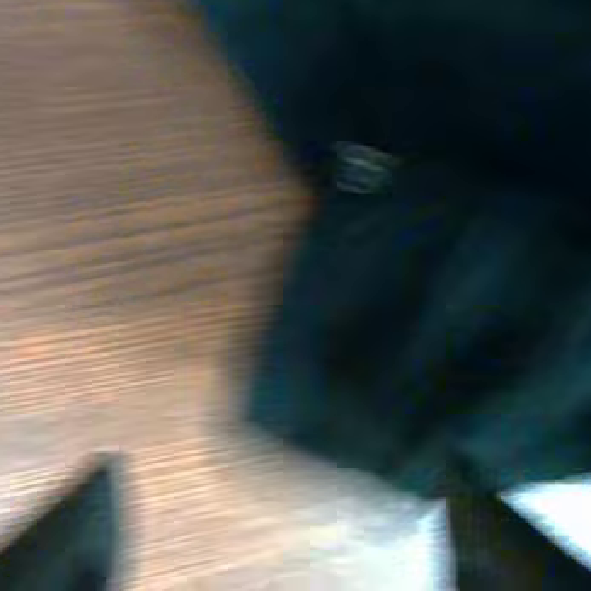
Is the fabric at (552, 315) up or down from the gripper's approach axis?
Down
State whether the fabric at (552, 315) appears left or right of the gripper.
Right
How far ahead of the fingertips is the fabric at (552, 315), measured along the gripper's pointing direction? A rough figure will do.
111 millimetres
